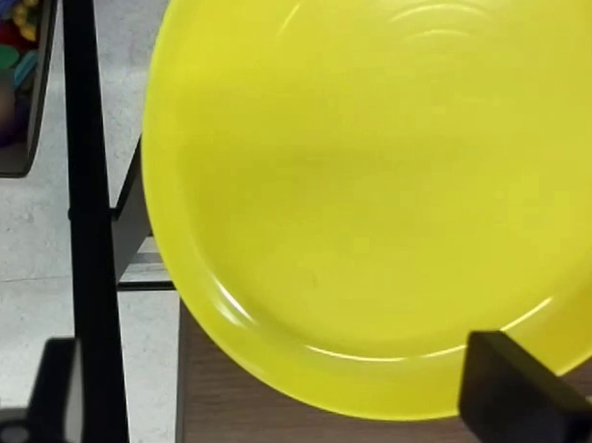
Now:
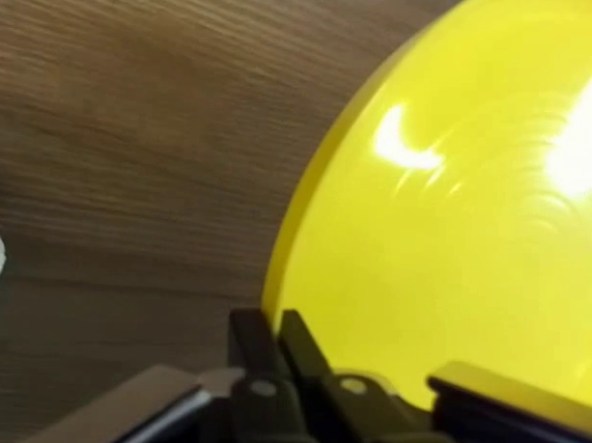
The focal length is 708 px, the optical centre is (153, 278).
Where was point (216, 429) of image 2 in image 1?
moved
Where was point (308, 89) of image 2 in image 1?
out of view
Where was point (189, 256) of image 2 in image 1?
out of view
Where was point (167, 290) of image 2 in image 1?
out of view
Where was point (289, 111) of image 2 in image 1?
out of view
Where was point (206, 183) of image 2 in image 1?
out of view
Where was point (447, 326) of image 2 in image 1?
out of view
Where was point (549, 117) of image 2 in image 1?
out of view
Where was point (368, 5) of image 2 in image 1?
out of view
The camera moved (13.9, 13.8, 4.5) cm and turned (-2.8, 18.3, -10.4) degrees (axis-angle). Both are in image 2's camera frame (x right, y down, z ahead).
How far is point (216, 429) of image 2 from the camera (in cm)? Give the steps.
In image 1: it moved, so can't triangulate
Depth by eye ≈ 12.0 cm
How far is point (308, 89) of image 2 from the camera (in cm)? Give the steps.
In image 1: out of view, so can't triangulate
Depth by eye ≈ 31.8 cm
